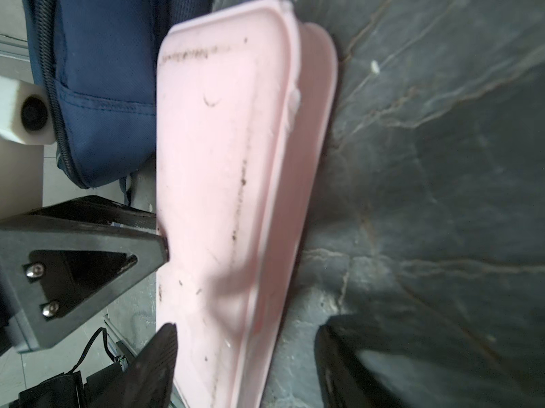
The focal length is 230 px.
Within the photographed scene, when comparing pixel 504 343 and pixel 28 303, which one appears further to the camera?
pixel 28 303

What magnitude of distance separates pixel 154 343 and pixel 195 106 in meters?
0.09

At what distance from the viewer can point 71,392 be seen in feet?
0.99

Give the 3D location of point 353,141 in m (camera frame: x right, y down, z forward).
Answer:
(0.027, -0.019, 0.080)

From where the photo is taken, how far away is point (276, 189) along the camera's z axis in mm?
76

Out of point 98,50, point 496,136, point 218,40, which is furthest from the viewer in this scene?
point 98,50

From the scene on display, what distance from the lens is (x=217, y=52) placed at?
80 millimetres

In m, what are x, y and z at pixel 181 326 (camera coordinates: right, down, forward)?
(-0.056, 0.070, 0.135)

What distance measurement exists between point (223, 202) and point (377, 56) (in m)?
0.07

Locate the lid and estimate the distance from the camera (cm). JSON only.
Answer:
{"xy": [218, 177], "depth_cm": 9.0}

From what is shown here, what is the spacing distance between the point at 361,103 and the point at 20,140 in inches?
6.17

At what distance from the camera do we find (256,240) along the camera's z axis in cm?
8.3

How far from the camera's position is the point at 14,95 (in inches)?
3.79

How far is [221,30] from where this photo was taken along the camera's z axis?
78 mm

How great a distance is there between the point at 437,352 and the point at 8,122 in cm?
19.0

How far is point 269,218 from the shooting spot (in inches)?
3.14

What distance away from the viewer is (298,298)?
105 mm

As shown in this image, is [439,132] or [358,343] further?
[358,343]
